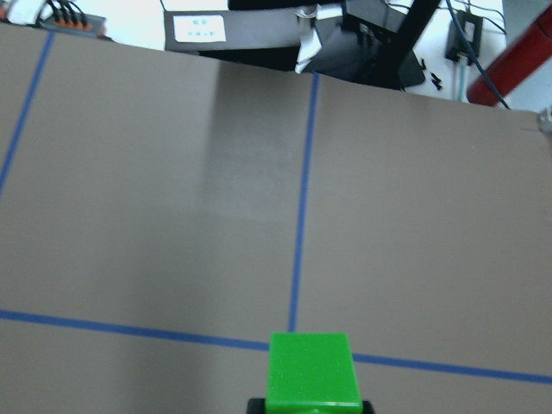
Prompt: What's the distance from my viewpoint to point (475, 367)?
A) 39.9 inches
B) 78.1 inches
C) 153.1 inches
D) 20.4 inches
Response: D

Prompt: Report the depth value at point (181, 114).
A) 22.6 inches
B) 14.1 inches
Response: A

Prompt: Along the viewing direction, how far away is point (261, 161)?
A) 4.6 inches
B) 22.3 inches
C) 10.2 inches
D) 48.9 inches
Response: B

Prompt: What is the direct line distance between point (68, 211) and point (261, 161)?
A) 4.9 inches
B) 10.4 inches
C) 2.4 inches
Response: B

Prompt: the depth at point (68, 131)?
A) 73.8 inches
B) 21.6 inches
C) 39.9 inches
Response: B

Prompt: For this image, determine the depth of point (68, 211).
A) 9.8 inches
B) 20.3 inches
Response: B

